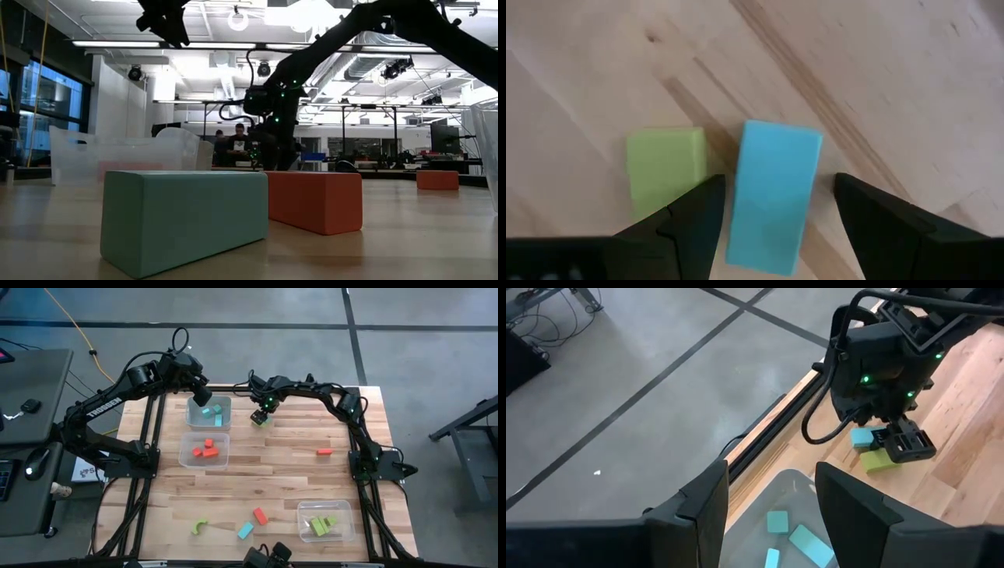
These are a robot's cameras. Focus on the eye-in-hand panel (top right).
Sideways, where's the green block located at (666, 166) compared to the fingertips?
Left: 4.8 cm.

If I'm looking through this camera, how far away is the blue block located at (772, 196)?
9.8 cm.

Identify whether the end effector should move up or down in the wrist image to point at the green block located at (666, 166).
Up.

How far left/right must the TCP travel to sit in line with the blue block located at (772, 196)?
Left: 0.6 cm.

